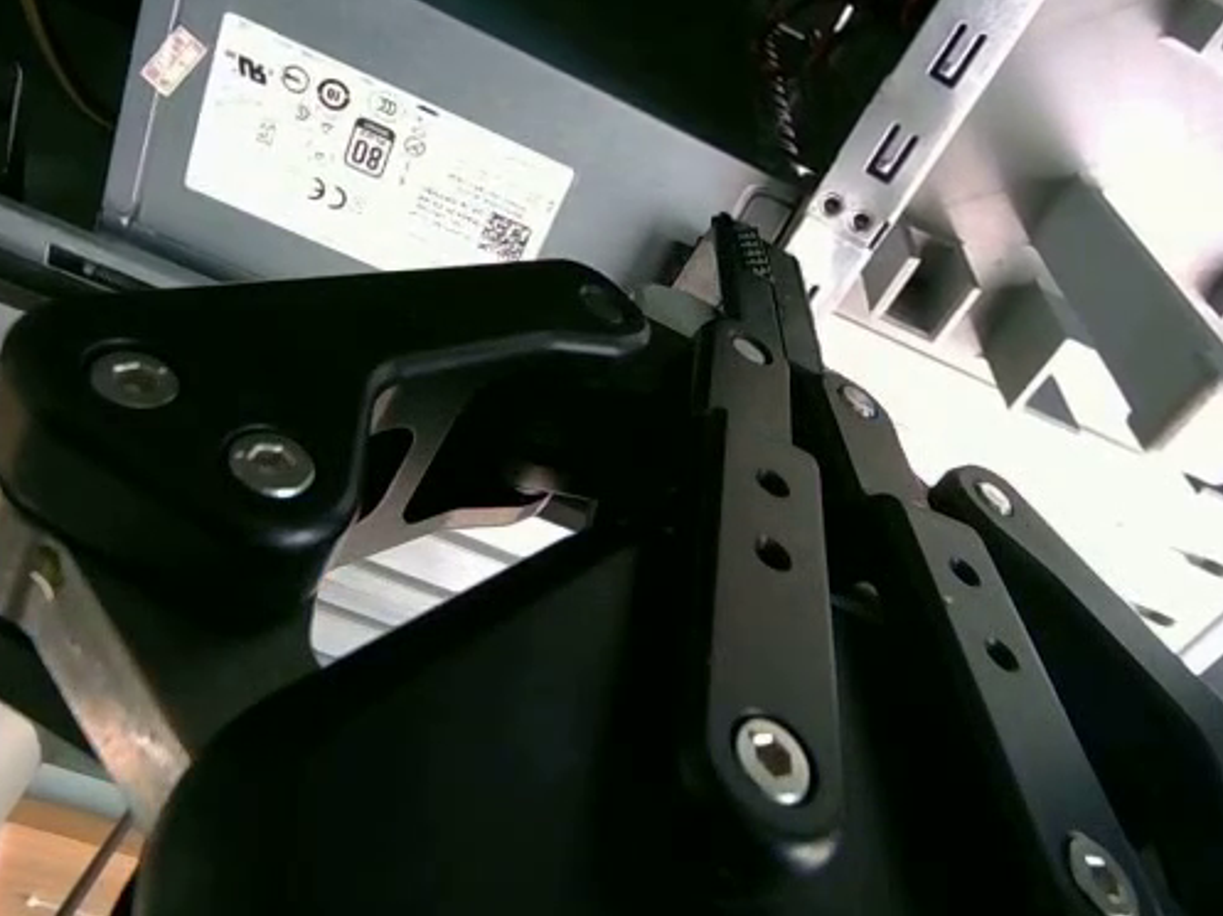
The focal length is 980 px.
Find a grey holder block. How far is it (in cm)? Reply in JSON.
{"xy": [1204, 412], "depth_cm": 25.0}
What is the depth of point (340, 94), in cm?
20.3
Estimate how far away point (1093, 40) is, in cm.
33.7
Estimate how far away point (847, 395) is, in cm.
13.2
